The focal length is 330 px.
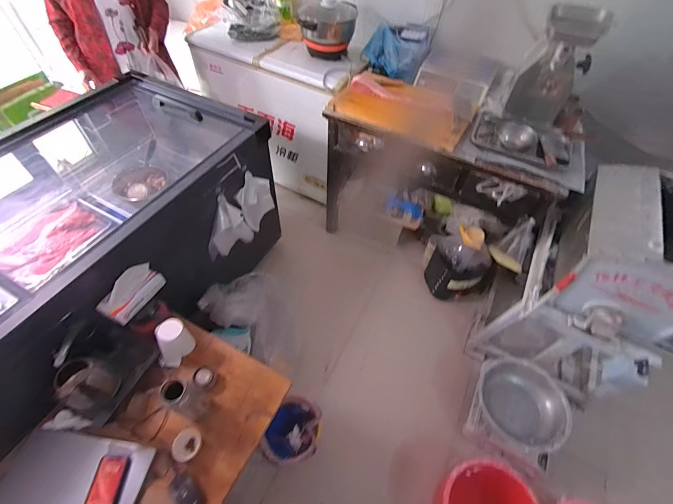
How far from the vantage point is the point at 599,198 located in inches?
48.97

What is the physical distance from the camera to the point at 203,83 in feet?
7.122

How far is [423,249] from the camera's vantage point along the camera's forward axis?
211.0cm

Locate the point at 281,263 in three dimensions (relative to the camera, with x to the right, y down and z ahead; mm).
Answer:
(-327, 70, 1950)

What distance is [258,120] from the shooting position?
55.12 inches

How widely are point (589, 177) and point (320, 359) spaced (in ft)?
4.910

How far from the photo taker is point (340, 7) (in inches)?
67.48

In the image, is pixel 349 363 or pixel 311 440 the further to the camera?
pixel 349 363

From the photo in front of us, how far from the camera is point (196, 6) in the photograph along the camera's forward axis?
224.9 centimetres

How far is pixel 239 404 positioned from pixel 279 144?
5.207 feet

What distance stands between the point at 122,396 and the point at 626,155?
2.424 m

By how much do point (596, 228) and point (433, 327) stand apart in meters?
0.934

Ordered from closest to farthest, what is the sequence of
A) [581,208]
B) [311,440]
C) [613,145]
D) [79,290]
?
[79,290]
[311,440]
[581,208]
[613,145]

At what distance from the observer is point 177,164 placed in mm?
1894

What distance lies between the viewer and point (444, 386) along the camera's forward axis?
165.7 cm

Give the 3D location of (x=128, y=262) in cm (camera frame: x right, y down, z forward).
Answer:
(-64.3, 3.3, 100.6)

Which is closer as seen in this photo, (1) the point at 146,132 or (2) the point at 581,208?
(2) the point at 581,208

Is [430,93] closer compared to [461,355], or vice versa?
[430,93]

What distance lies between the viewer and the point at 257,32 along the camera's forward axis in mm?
1902

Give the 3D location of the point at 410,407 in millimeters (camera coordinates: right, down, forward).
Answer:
(352, 746, 1561)

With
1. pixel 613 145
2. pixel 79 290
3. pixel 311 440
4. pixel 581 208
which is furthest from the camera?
pixel 613 145

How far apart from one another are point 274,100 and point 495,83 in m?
1.456

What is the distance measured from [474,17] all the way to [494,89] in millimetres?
365
